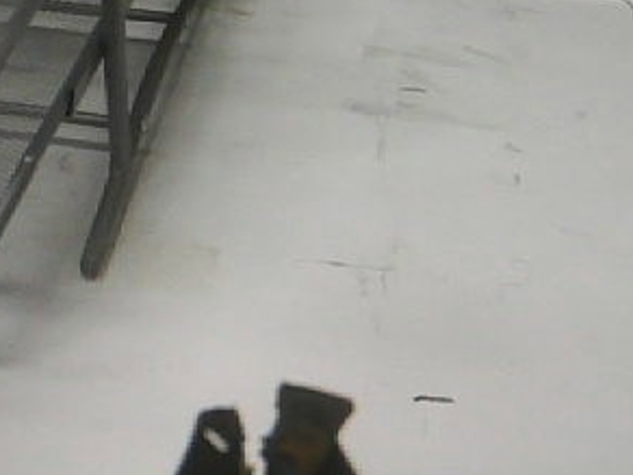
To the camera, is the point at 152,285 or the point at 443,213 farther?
the point at 443,213

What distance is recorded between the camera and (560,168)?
0.53m

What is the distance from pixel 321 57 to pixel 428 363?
225 millimetres

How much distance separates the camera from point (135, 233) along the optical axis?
48.2 cm

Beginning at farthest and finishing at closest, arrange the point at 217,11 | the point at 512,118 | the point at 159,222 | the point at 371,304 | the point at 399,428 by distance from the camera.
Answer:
the point at 217,11 → the point at 512,118 → the point at 159,222 → the point at 371,304 → the point at 399,428

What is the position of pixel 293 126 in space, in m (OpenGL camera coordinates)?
(-0.012, 0.057, -0.548)

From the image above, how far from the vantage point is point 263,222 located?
492 millimetres

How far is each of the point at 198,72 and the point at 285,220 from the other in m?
0.13

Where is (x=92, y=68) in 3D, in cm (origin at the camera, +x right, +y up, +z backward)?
(-9.7, 7.3, -45.2)

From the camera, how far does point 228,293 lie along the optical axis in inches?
17.99

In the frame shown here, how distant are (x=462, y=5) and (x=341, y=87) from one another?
11.7 centimetres

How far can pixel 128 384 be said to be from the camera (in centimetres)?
41.7

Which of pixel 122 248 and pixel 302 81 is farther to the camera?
pixel 302 81

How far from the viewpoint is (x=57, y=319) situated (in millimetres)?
440

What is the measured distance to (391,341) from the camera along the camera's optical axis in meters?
0.44

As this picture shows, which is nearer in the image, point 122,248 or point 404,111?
point 122,248

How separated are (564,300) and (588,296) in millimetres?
11

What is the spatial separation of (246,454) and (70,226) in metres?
0.40

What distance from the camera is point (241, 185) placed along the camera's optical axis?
51.1 cm

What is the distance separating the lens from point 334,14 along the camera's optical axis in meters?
0.63

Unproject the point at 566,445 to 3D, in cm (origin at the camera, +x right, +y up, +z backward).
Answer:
(9.2, -7.7, -40.8)

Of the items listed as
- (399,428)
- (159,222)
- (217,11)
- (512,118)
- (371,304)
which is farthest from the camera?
(217,11)

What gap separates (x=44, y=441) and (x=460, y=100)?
0.29 metres
